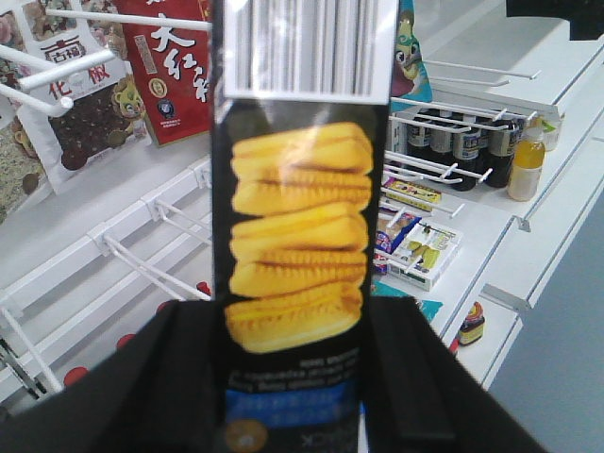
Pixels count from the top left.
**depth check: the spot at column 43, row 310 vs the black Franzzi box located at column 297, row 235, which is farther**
The spot at column 43, row 310.

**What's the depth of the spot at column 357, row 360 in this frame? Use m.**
0.098 metres.

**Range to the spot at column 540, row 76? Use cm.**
100.4 centimetres.

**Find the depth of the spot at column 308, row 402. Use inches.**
3.8 inches.

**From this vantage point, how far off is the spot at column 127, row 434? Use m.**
0.071 metres.

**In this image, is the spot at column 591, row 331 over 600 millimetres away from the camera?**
Yep.

